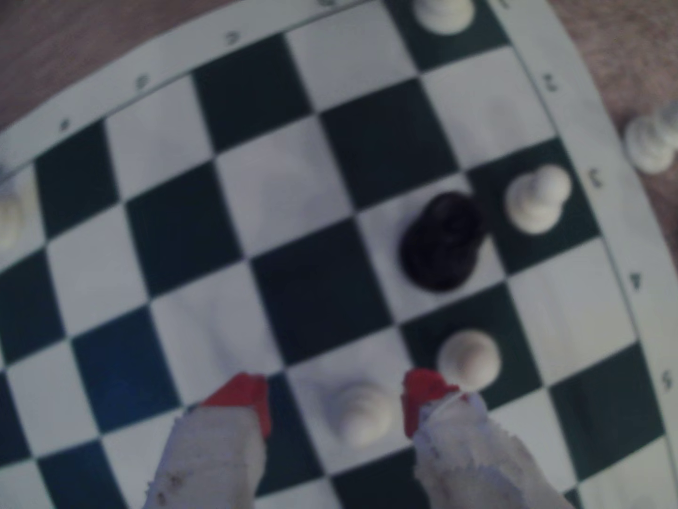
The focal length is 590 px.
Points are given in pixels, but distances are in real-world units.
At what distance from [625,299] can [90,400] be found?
189 mm

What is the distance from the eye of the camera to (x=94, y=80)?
0.673ft

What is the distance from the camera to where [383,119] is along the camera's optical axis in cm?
19.0

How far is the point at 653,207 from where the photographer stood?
17.7 centimetres

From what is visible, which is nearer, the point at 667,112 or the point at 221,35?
the point at 667,112

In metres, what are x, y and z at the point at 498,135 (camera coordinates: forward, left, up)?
(0.185, -0.053, 0.040)

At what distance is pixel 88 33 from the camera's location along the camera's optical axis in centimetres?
21.0

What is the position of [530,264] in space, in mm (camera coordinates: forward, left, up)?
(177, -61, -3)

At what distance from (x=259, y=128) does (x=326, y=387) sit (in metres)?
0.09

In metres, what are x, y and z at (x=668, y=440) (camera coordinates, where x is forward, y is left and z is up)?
(0.162, -0.114, -0.065)

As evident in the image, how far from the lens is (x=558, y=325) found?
6.82 inches

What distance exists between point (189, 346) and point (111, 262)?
1.67 inches

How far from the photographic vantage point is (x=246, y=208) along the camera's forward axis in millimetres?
190

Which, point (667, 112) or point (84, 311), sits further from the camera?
point (84, 311)

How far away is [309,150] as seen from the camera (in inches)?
7.50

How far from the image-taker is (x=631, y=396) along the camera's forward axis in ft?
0.55

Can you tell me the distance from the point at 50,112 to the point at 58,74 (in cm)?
1.8

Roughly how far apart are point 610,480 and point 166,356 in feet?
0.51

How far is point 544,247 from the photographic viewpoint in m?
0.18

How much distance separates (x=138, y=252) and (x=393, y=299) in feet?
0.29
